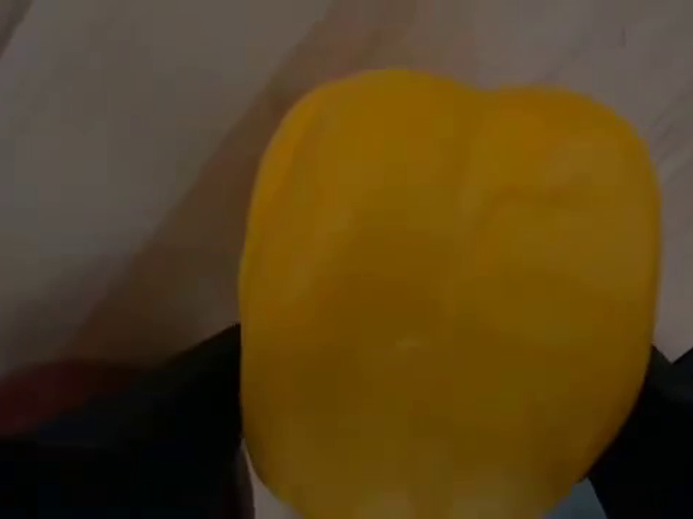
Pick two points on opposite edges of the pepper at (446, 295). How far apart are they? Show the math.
True size ≈ 6.8 cm
Endpoints: (238, 292), (655, 299)
Size in pixels = √((655 - 238)² + (299 - 292)²) = 417 px
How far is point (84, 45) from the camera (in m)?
0.10
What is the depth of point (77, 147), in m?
0.11
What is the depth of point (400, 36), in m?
0.11
